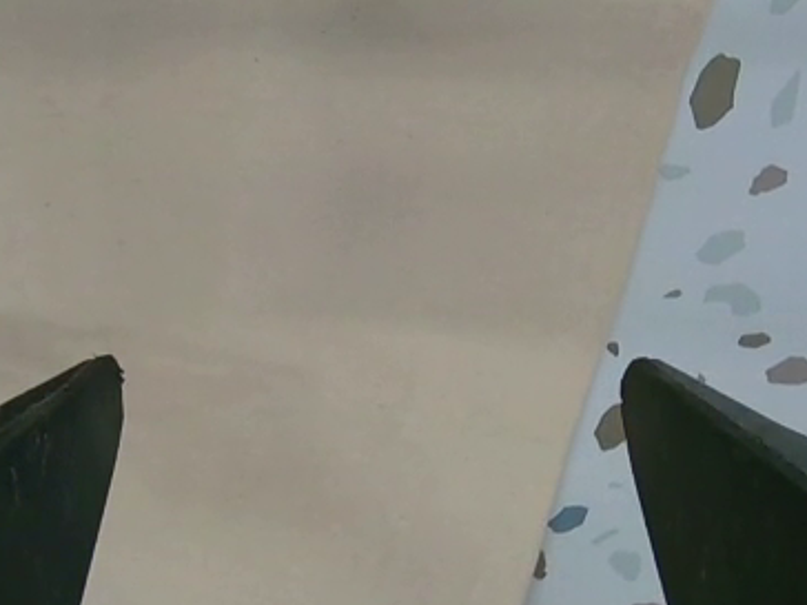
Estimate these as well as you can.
Distance the end effector must still advance to draw even with the cloth at <240, 63>, in inches? Digits only. -> 3.8
Measure the sideways offset of the cloth at <240, 63> from the jaws. (Unit: inches) Digits only. Positive means right. -> -1.3
